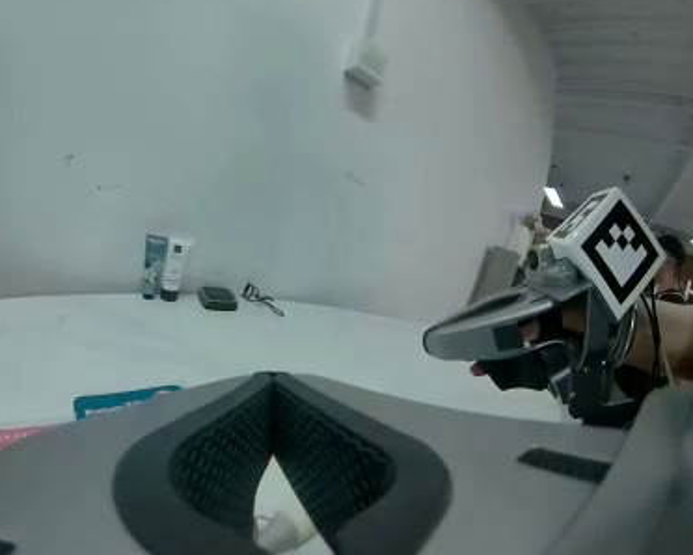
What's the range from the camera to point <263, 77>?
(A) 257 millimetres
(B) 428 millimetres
B
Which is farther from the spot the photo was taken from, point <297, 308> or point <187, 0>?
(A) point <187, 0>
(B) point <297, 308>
B
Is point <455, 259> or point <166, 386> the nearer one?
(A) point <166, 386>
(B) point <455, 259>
A
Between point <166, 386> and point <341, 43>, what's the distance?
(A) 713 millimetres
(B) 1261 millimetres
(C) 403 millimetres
A
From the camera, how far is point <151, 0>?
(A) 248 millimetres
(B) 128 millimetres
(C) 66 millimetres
A
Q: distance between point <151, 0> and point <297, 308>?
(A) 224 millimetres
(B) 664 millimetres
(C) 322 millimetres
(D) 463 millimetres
B
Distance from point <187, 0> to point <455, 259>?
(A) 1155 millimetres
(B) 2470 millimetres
A
